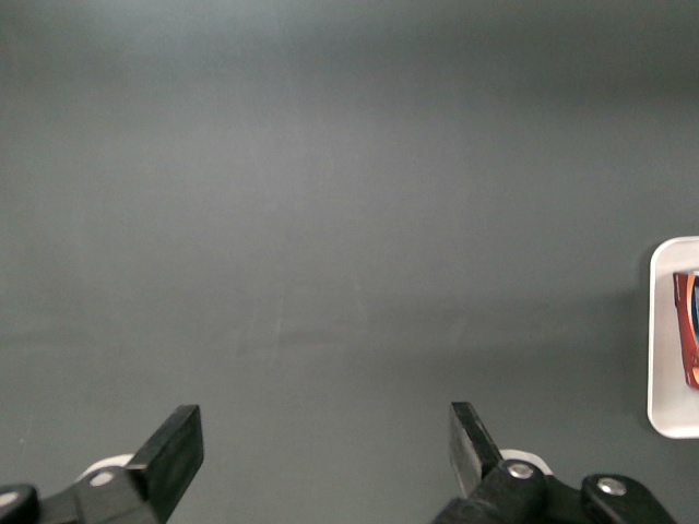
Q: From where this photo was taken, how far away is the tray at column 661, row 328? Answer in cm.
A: Estimated at 54.1 centimetres.
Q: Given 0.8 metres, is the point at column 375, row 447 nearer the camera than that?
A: yep
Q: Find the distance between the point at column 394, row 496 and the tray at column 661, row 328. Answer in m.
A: About 0.420 metres, straight-line.
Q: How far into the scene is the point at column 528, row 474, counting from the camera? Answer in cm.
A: The depth is 10.0 centimetres.
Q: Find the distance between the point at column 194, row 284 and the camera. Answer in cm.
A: The camera is 57.2 centimetres from the point at column 194, row 284.
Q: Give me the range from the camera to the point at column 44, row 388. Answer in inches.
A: I'd estimate 23.8 inches.
